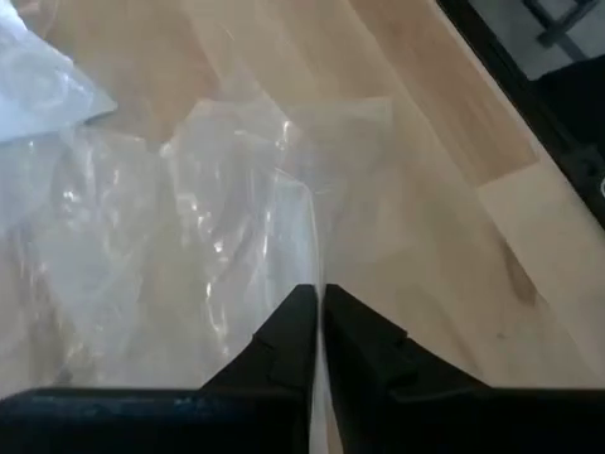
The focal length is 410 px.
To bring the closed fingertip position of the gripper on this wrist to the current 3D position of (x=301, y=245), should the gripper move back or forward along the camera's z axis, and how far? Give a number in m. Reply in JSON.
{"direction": "forward", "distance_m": 0.050}

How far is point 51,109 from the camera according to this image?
158 millimetres

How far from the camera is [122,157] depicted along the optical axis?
0.16 meters

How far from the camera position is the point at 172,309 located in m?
0.14

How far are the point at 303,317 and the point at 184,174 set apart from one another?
10.1 centimetres

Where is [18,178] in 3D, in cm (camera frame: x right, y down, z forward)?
(-10.6, -1.8, 14.5)

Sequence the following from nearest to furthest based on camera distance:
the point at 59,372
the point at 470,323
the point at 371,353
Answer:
the point at 371,353 < the point at 59,372 < the point at 470,323

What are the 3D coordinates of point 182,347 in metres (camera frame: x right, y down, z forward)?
(-0.041, 0.041, 0.137)

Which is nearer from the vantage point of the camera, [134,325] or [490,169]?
[134,325]

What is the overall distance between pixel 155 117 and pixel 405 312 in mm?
129

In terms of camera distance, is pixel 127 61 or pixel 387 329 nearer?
pixel 387 329

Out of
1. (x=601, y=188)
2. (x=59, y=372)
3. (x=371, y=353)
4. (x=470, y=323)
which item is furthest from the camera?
(x=601, y=188)

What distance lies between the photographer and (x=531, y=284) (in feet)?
0.58

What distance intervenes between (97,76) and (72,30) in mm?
28

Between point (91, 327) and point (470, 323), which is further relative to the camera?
point (470, 323)

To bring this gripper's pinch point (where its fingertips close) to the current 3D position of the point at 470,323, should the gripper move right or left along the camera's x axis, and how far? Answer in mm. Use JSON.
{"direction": "right", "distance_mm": 63}

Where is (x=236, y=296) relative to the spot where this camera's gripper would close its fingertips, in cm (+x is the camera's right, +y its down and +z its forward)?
(-2.7, 0.5, 3.7)

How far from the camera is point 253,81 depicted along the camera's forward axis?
187 millimetres

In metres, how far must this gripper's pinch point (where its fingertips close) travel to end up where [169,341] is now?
0.06

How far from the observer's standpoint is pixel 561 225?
0.637 feet

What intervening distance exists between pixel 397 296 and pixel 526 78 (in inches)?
5.94

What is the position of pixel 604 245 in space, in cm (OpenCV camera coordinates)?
(13.9, 0.8, 19.5)

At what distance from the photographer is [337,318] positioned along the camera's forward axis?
0.08 m

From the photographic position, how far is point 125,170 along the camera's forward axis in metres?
0.16

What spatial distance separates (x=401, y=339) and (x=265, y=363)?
26mm

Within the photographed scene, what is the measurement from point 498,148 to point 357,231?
0.09 metres

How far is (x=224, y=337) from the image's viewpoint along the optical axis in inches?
5.58
